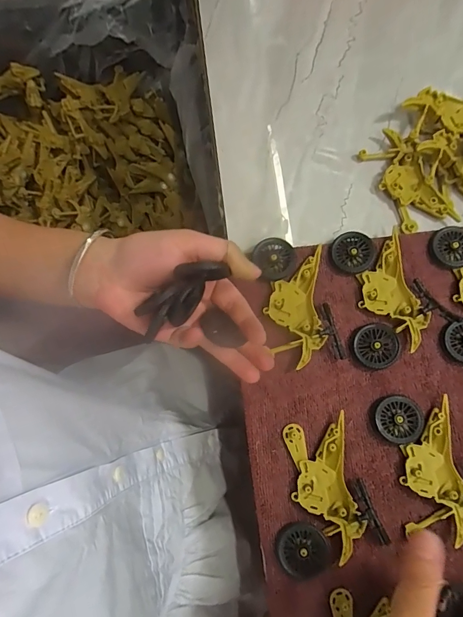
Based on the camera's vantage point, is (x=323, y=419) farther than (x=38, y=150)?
No

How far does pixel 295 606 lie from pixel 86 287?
27.3 cm

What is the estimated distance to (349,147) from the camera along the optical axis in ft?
1.198

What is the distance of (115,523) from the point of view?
0.765ft

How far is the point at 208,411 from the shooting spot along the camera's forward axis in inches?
17.59

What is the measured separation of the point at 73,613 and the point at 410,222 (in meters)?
0.366

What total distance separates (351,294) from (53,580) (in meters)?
0.279

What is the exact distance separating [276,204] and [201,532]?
1.037ft

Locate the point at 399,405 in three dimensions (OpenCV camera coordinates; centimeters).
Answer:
(13.4, 7.8, 28.7)

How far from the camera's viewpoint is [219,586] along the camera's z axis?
33.3 cm

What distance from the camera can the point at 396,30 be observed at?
39.7 centimetres

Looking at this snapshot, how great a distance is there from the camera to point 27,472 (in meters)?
0.188

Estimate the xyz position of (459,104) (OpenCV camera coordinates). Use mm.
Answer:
(208, -183, 351)

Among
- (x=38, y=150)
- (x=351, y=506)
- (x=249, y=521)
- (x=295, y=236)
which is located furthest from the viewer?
(x=38, y=150)

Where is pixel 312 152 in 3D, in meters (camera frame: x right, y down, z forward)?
(0.078, -0.146, 0.367)

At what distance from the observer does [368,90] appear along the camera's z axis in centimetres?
38.0

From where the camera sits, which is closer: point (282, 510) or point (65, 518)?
point (65, 518)

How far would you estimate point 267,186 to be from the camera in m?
0.358

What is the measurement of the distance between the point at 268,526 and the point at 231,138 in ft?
1.140

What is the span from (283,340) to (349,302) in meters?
0.066

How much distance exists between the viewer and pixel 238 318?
268 mm

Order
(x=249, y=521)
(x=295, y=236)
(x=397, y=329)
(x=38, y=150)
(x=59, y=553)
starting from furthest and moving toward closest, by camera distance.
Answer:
(x=38, y=150) → (x=249, y=521) → (x=295, y=236) → (x=397, y=329) → (x=59, y=553)

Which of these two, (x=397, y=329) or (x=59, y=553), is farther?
(x=397, y=329)
